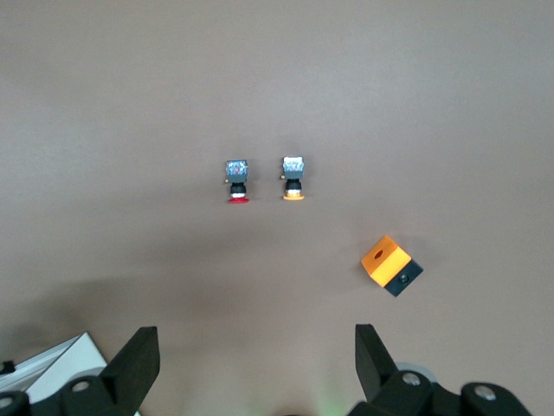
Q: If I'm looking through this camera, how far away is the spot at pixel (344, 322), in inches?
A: 27.0 in
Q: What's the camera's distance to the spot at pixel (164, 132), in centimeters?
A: 60.9 cm
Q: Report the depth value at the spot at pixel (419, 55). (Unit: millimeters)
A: 573 mm
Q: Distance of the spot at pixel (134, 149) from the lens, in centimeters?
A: 61.7 cm
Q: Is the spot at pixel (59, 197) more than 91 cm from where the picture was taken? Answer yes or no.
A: no
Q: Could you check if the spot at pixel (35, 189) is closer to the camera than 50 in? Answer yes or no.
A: yes
